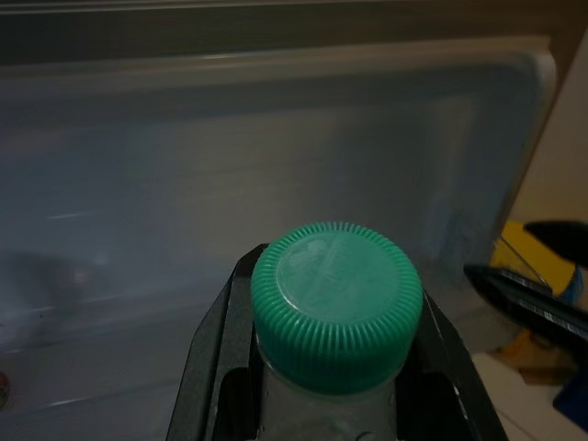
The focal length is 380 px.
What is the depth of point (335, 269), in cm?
6.8
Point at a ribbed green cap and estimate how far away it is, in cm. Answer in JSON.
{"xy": [337, 291], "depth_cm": 6.5}
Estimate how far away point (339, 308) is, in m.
0.062
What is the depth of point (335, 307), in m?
0.063
